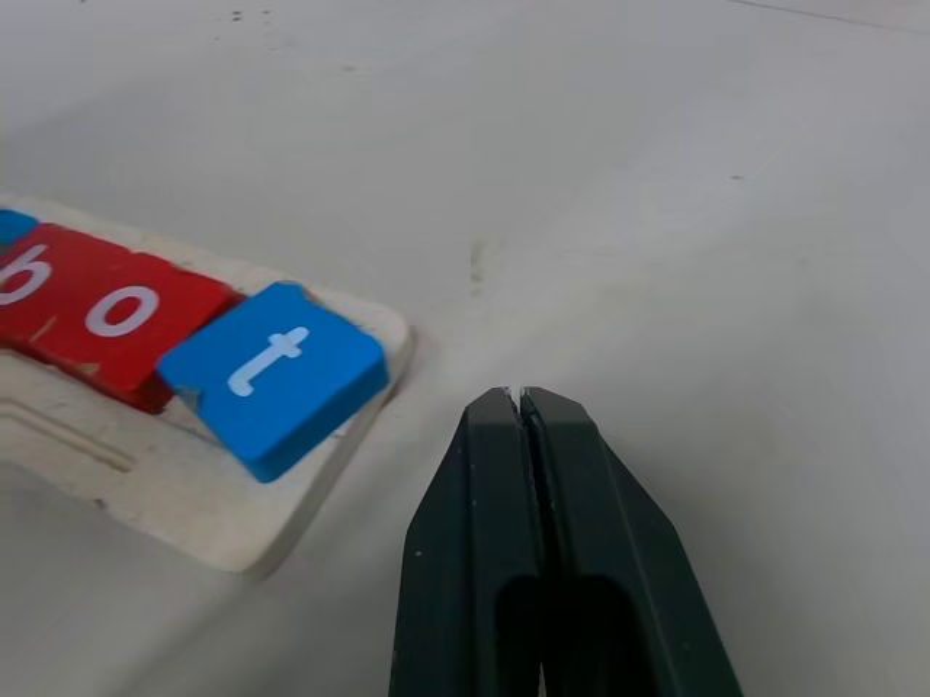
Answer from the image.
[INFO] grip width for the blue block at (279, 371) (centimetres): 3
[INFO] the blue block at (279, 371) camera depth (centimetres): 10
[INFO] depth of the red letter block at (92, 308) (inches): 5
